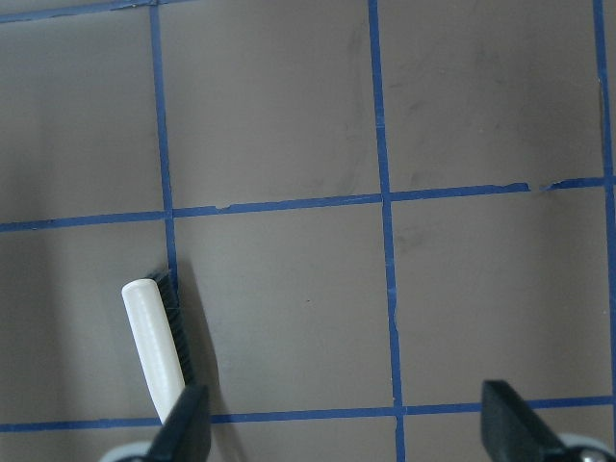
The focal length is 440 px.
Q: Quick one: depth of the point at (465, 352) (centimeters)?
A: 49.0
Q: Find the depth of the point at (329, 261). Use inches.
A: 19.5
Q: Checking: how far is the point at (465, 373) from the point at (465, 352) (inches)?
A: 0.9
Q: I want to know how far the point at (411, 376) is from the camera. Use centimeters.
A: 49.4
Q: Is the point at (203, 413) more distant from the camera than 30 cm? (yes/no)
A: no
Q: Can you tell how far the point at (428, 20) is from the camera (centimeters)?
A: 47.8
